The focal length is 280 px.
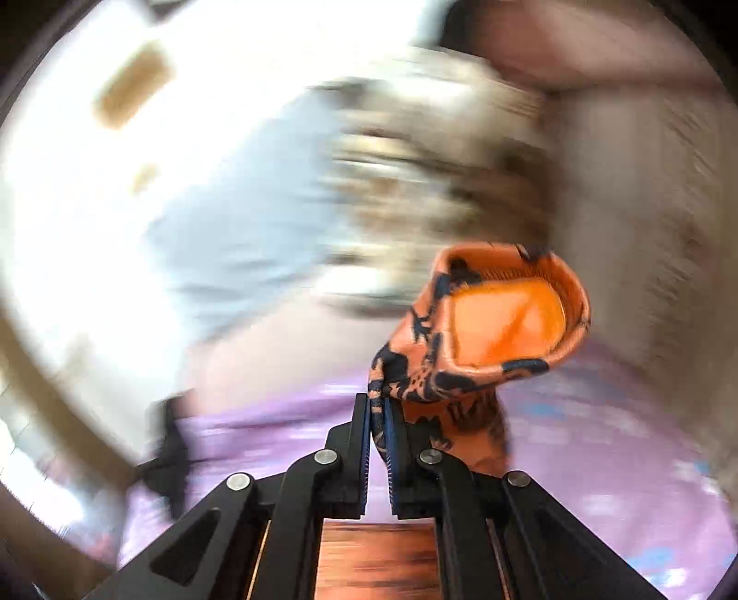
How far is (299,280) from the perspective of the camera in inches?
21.00

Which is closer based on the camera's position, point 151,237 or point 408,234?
point 408,234

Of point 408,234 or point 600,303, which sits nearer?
point 600,303

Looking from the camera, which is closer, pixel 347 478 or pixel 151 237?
pixel 347 478

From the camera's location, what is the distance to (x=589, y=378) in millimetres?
272

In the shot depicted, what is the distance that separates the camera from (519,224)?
0.346 meters

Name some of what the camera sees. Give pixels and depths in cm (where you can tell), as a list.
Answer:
- orange garment (485, 333)
- striped blanket (438, 153): 34.1 cm

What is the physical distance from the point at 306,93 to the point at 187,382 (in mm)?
677

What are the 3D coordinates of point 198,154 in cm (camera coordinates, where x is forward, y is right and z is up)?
(44.1, -37.4, 36.1)

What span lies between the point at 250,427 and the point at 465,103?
0.619 metres

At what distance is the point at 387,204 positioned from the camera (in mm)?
406

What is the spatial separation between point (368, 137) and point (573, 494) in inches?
21.96

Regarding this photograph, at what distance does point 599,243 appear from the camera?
0.870ft

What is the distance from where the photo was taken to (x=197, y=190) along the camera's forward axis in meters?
0.467

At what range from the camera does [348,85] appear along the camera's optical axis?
40.8cm

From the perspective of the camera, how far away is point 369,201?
42.1 centimetres

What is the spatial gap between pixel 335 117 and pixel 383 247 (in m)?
0.293

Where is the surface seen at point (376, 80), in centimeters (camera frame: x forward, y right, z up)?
(38.6, 0.7, 45.5)
